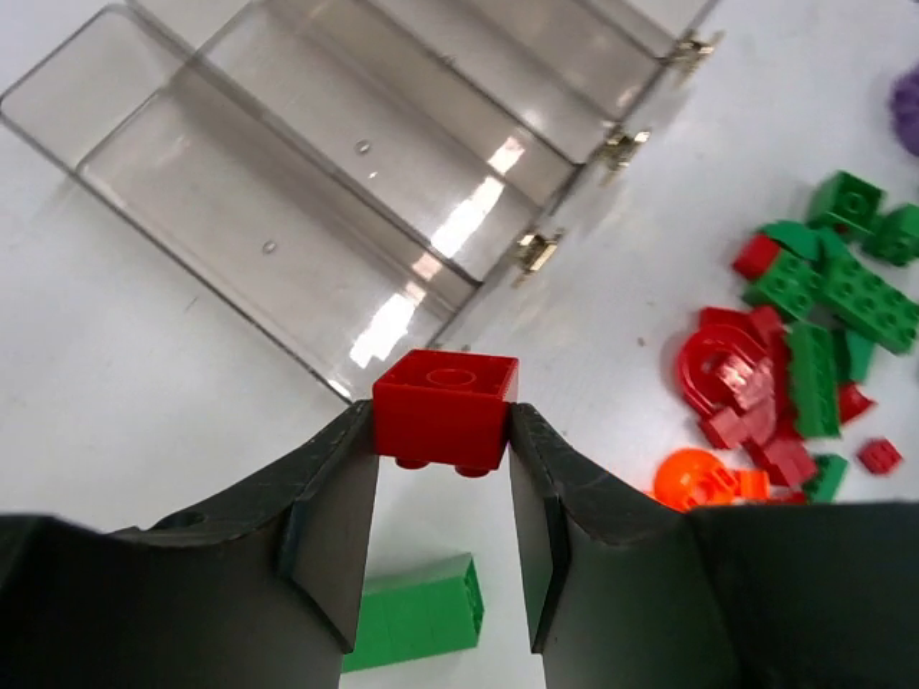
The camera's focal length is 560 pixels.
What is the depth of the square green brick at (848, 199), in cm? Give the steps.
Actual size ~ 3.5 cm
Edge pixels: (836, 230), (858, 178)
Size in the image = sqrt((858 - 836)**2 + (230 - 178)**2) = 56 px
Depth = focal length * actual size / size in the image = 560 * 3.5 / 56 = 35.0 cm
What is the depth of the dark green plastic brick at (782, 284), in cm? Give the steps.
Actual size ~ 3.1 cm
Edge pixels: (764, 275), (813, 302)
Size in the image = sqrt((813 - 764)**2 + (302 - 275)**2) = 56 px
Depth = focal length * actual size / size in the image = 560 * 3.1 / 56 = 31.0 cm
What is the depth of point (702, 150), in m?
0.35
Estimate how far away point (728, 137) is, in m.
0.36
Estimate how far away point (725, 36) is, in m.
0.37
